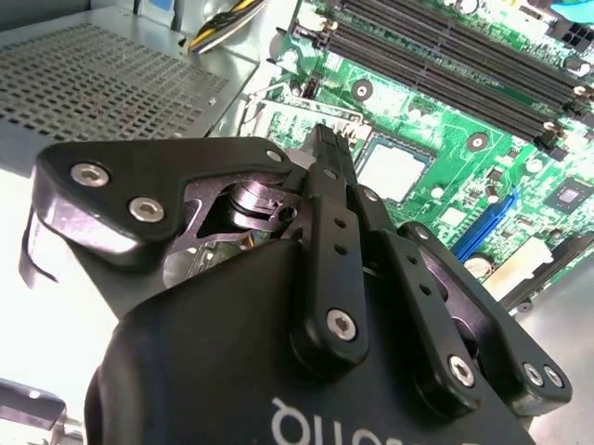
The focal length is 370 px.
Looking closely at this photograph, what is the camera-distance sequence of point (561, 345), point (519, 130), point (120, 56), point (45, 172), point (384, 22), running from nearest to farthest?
1. point (45, 172)
2. point (120, 56)
3. point (384, 22)
4. point (519, 130)
5. point (561, 345)

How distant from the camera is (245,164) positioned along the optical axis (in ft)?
0.35

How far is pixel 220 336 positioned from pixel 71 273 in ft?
0.11

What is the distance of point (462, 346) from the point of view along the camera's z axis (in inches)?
3.20

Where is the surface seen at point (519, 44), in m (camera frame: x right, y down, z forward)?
(0.112, -0.088, 0.181)

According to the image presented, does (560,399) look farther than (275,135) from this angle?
No

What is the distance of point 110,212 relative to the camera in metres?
0.07

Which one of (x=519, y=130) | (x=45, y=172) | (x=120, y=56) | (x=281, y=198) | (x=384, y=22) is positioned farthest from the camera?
(x=519, y=130)

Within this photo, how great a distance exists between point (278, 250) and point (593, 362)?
303mm

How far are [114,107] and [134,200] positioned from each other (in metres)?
0.07

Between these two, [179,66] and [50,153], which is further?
[179,66]

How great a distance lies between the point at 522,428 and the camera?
79 millimetres

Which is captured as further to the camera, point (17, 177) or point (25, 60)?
point (25, 60)

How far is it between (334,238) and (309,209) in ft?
0.05

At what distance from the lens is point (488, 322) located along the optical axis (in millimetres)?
103

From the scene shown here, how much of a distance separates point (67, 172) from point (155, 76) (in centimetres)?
10.1

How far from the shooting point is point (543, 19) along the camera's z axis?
0.17 meters

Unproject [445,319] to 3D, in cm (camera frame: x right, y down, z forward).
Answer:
(3.6, 2.3, 8.6)

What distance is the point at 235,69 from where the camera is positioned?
194 mm

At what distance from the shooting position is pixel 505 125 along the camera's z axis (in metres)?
0.20

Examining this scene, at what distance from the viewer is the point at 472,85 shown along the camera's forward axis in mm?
192

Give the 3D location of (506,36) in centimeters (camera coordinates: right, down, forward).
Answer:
(10.4, -9.1, 17.9)
